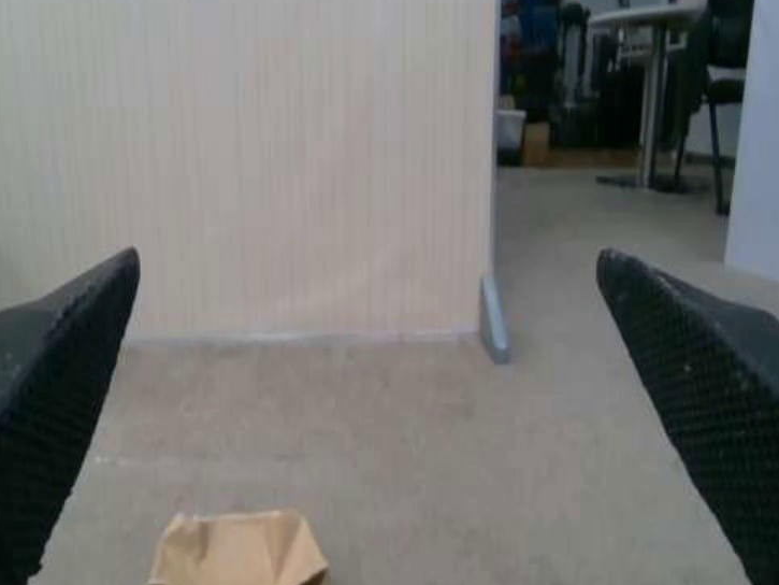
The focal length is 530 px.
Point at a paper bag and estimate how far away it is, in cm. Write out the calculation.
Location: (234, 555)
Endpoints: (154, 559), (320, 553)
Span in pixels = √((320 - 154)² + (559 - 553)²) = 166 px
True span ≈ 17.2 cm
Distance from the camera = focal length × true span / span in pixels = 530 × 17.2 / 166 = 54.9 cm
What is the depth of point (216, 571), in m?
0.550
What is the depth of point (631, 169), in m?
3.548
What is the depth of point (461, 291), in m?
1.206
